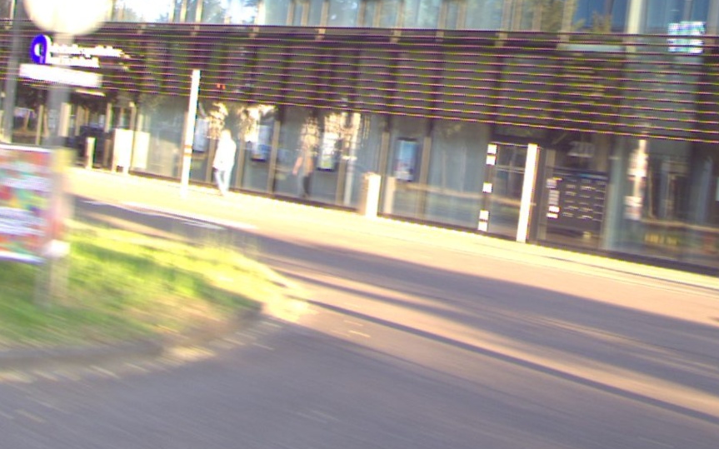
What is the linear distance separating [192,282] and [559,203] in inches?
510

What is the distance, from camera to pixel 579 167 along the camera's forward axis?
21.4 meters

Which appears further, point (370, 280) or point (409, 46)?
point (409, 46)

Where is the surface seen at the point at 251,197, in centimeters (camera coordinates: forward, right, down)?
(2531, -328, -83)

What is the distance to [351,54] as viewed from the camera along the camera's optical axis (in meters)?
23.8

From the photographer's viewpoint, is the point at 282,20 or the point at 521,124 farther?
the point at 282,20

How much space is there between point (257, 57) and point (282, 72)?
91cm

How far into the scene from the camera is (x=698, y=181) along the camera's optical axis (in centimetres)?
1783

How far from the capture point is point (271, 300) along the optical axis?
8.45 m

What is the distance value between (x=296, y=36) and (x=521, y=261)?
11.0m

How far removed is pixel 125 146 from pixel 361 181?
30.4ft

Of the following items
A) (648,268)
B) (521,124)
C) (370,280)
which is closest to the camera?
(370,280)

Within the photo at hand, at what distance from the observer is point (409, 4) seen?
22.4m

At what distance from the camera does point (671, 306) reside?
40.3ft

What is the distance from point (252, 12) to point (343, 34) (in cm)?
389

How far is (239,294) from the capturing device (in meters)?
8.52

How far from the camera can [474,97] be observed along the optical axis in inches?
805

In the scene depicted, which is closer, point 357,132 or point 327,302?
point 327,302

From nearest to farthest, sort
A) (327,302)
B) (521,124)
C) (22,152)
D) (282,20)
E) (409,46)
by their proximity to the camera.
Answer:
(327,302) < (521,124) < (409,46) < (282,20) < (22,152)

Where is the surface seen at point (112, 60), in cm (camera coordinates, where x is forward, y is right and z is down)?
(2860, -847, -547)

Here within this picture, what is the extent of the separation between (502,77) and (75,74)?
16.6 m

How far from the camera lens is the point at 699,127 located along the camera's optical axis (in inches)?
696

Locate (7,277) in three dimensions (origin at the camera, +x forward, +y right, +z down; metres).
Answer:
(7.45, -3.07, 0.44)
